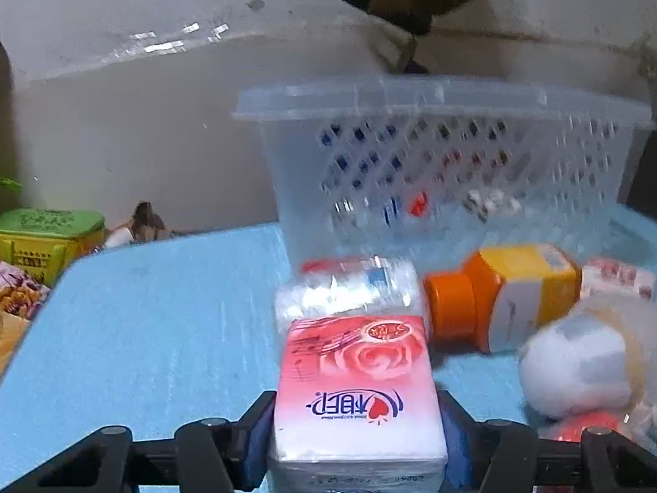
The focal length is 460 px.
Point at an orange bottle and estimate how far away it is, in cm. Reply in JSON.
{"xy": [506, 292], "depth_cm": 20.5}
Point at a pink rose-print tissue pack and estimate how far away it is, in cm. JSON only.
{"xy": [356, 411], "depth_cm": 12.8}
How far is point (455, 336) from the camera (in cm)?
24.0
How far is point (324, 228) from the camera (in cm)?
27.3
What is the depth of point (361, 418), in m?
0.126
